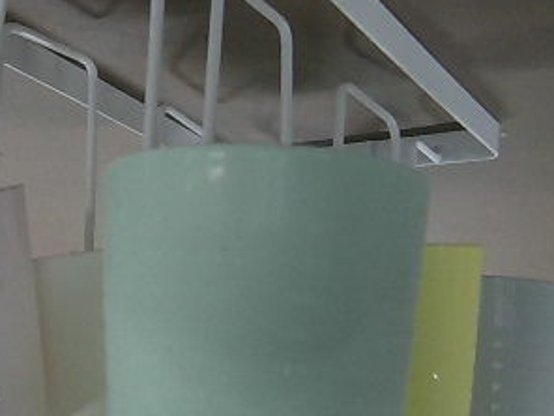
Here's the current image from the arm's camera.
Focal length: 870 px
checking depth order, the spot at (66,68) or the spot at (279,214) nearer the camera?
[a] the spot at (66,68)
[b] the spot at (279,214)
Answer:
b
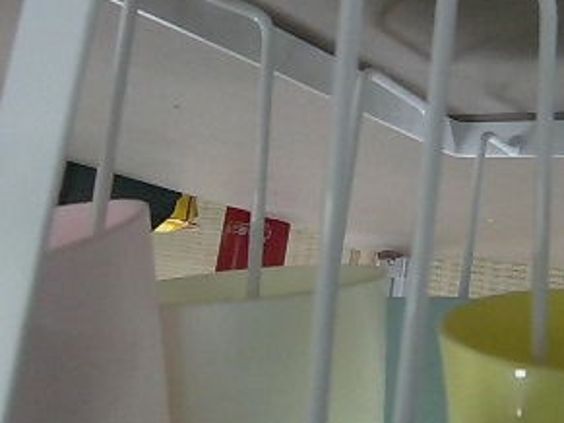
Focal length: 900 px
checking depth order, the spot at (59,416) or the spot at (293,276) nearer the camera?
[a] the spot at (293,276)
[b] the spot at (59,416)
Answer:
b
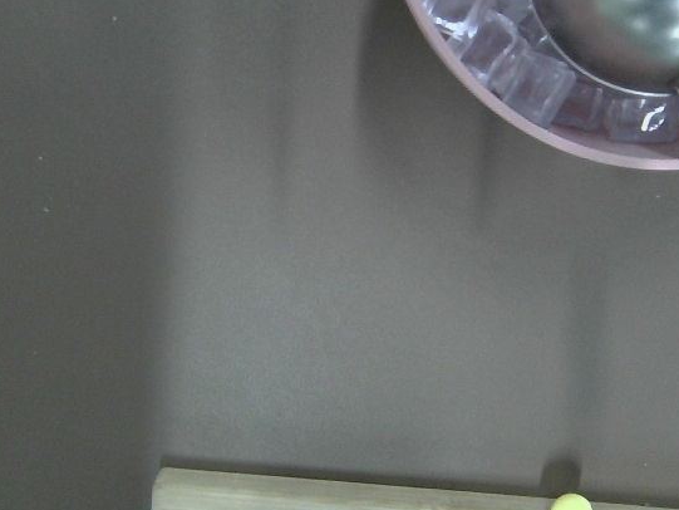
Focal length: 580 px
checking depth order, the spot at (652,132) or the spot at (373,201) nearer the camera?
[a] the spot at (652,132)
[b] the spot at (373,201)
Answer:
a
